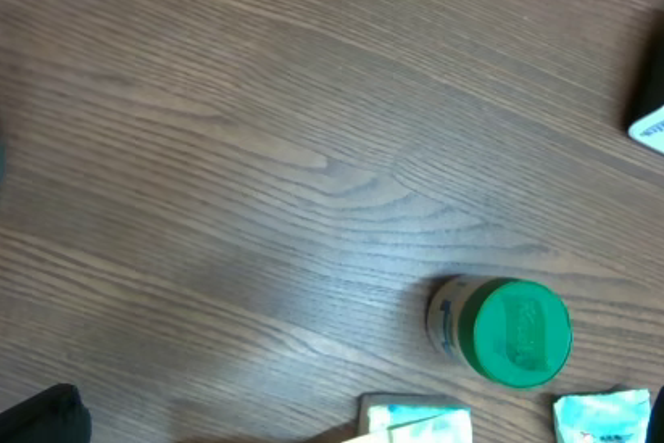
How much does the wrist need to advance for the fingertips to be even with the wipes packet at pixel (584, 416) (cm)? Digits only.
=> 21.9
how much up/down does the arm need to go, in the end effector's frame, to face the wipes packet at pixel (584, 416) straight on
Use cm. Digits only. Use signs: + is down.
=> 22.4
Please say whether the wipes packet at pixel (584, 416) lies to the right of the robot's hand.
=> yes
